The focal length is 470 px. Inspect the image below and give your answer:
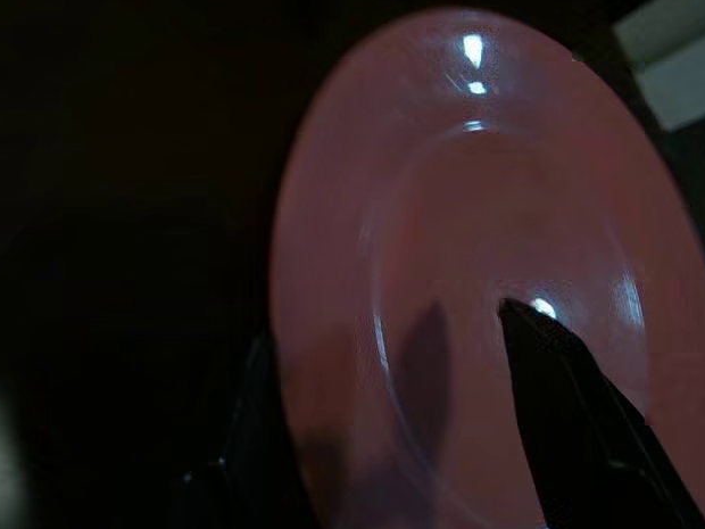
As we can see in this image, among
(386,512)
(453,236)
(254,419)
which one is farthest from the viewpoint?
(453,236)

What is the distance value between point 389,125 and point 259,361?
0.07m

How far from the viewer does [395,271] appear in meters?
0.12

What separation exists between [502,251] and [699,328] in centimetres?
8.9

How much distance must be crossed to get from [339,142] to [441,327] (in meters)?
0.06

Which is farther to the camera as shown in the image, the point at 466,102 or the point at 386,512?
the point at 466,102

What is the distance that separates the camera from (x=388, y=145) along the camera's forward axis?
126 millimetres

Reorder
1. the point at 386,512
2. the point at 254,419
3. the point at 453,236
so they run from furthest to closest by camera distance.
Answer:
the point at 453,236, the point at 386,512, the point at 254,419

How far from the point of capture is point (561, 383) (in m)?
0.08

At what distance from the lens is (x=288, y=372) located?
9.4 cm

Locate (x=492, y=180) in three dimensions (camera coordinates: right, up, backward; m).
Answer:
(0.046, 0.027, -0.150)

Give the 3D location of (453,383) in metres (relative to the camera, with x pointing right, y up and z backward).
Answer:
(0.026, -0.031, -0.119)

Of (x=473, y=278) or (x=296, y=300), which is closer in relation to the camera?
(x=296, y=300)

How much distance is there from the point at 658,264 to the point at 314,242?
0.510ft

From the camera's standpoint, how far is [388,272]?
0.394 ft

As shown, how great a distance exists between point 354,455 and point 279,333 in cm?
3.1

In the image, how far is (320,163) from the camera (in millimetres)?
106

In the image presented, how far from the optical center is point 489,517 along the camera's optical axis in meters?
0.11

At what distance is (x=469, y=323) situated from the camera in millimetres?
129

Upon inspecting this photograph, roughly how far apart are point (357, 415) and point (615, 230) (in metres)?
0.14

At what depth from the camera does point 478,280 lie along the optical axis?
0.447ft

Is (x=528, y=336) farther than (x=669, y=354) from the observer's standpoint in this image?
No

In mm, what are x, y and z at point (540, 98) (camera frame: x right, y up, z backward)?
(68, 60, -165)
